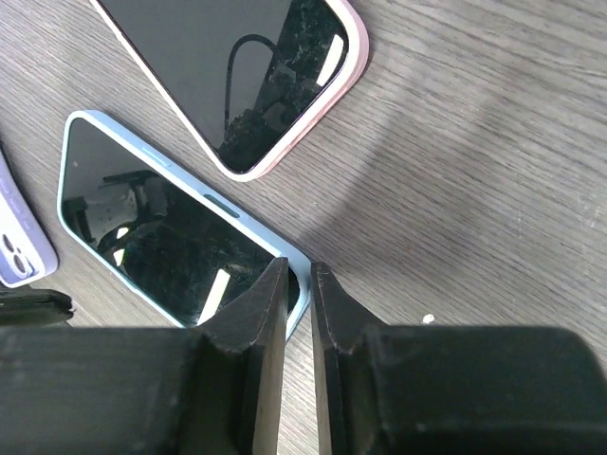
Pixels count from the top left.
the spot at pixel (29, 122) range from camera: 22.2 centimeters
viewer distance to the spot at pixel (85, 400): 3.0 centimeters
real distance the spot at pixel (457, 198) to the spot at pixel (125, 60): 15.7 centimeters
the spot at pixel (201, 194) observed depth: 16.0 centimeters
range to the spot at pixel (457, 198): 12.0 centimeters
